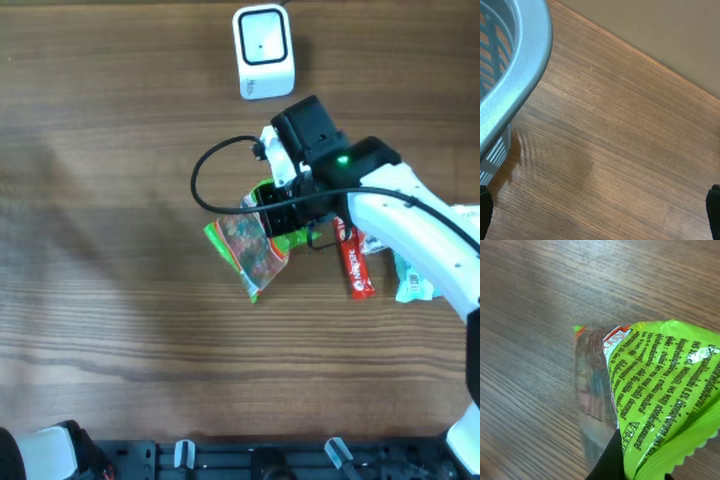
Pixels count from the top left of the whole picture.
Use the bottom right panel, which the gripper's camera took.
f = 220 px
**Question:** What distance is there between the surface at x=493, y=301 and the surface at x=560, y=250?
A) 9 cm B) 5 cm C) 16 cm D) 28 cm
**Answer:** A

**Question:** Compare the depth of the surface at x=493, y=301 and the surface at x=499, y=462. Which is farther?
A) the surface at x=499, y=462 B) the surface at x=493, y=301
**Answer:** A

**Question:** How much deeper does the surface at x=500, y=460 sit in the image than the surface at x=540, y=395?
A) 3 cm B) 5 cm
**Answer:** B

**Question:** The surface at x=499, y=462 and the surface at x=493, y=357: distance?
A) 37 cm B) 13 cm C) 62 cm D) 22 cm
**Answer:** B

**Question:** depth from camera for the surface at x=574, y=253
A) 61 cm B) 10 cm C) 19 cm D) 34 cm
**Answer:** C

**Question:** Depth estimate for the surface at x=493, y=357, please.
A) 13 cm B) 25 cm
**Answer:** B

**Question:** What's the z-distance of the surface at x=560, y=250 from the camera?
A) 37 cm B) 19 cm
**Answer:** B

